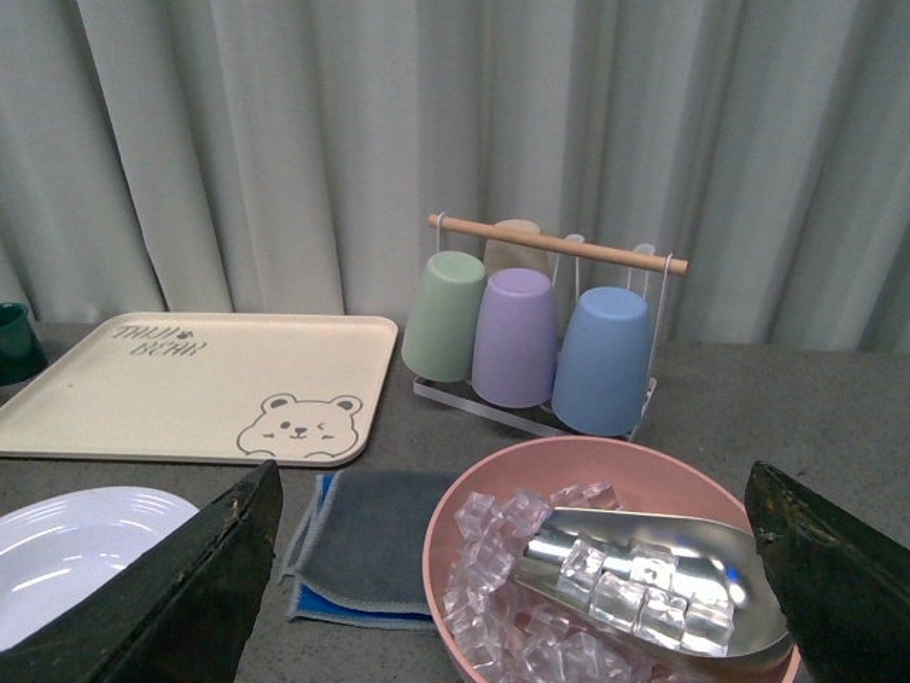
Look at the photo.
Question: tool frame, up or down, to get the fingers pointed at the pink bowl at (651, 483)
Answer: down

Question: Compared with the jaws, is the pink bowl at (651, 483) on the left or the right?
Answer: right

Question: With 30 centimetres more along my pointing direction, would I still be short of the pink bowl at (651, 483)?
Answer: no

